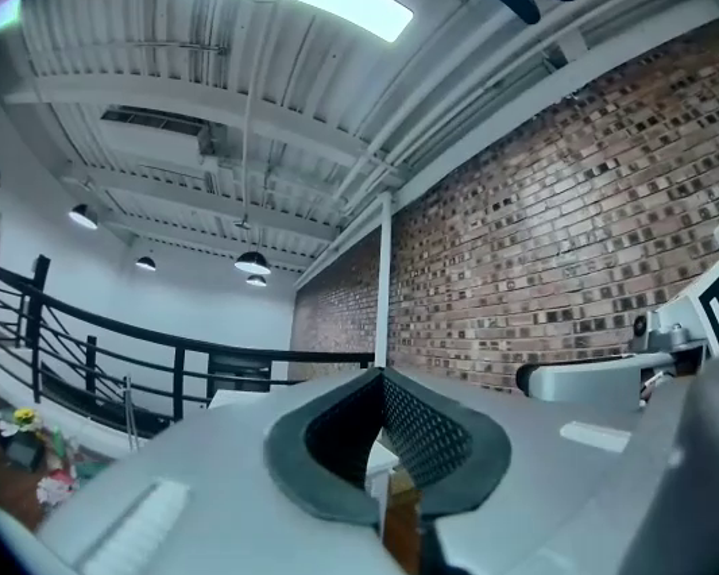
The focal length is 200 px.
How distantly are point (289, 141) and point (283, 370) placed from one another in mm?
6581

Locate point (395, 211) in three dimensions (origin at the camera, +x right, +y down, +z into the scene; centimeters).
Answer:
(38.0, -81.2, 204.6)

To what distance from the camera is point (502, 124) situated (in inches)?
37.07

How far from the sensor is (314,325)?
409.8 cm

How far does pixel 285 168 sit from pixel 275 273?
14.030 ft

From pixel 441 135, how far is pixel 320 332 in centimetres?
345.6

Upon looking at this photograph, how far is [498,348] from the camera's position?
912mm

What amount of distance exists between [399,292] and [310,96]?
193.9cm

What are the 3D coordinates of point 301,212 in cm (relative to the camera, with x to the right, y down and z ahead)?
(-100.7, -126.1, 330.5)

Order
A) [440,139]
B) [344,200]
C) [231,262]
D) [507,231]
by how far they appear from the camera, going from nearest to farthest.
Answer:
[507,231]
[440,139]
[344,200]
[231,262]

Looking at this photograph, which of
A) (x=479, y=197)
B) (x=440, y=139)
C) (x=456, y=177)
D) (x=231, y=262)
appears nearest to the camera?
(x=479, y=197)

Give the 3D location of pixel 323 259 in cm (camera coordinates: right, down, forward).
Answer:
(-72.4, -54.1, 399.4)

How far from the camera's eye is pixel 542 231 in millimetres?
751

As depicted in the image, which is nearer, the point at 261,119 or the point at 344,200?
the point at 261,119

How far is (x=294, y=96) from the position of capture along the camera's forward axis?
1.36m

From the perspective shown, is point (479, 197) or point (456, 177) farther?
point (456, 177)

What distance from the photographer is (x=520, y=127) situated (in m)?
0.83

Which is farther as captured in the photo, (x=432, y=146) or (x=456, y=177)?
(x=432, y=146)

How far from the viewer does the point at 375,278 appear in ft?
7.25

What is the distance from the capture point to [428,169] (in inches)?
64.59

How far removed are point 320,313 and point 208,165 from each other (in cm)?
294.1

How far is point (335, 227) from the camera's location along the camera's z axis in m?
3.70

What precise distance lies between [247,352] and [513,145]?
89.17 inches
